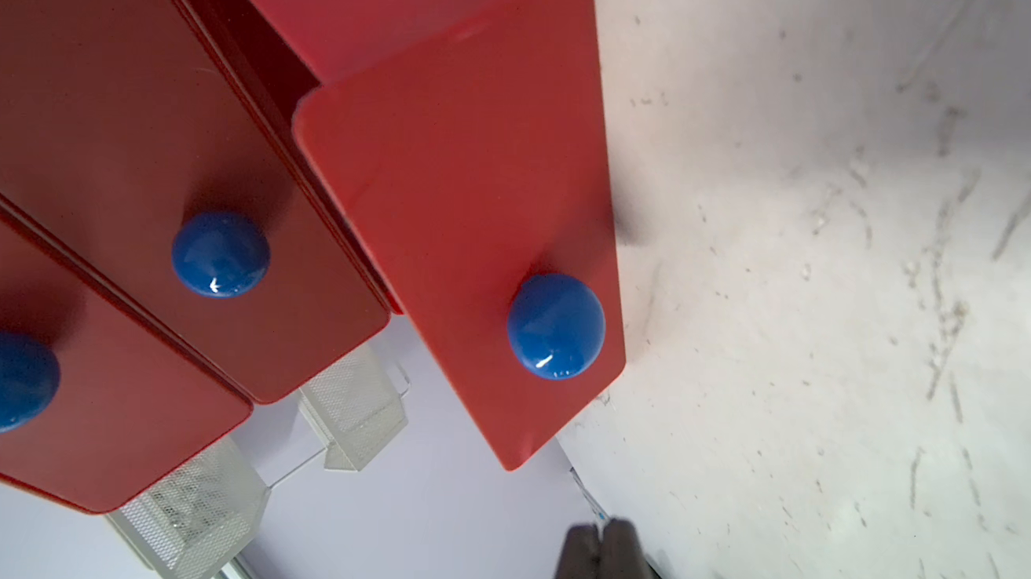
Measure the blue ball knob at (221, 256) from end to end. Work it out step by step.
True span ~ 2.9 cm
Edges: (221, 212), (221, 297)
Span in the image = 297 - 212 = 85 px
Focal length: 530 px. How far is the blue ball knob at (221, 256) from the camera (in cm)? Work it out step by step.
Distance from the camera = focal length * true span / span in the image = 530 * 2.9 / 85 = 18.1 cm
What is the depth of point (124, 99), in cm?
16.1
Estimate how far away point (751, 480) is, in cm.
19.6
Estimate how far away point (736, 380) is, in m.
0.163
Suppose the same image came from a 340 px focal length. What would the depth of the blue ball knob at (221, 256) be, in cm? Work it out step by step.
Distance from the camera = focal length * true span / span in the image = 340 * 2.9 / 85 = 11.6 cm
